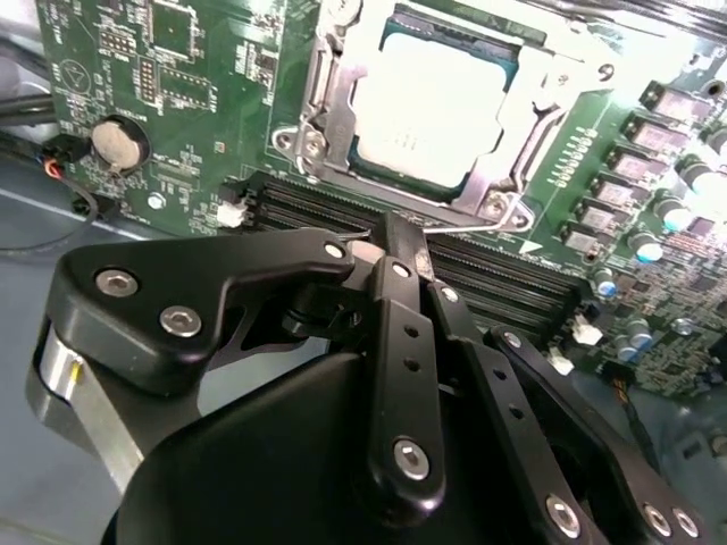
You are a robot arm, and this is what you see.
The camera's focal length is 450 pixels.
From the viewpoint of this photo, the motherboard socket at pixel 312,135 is 6.3 inches away.
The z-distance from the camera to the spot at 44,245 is 7.1 inches.
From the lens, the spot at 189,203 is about 7.7 inches away.
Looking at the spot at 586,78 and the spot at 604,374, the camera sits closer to the spot at 586,78.
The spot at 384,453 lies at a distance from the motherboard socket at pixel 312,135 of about 4.9 inches.
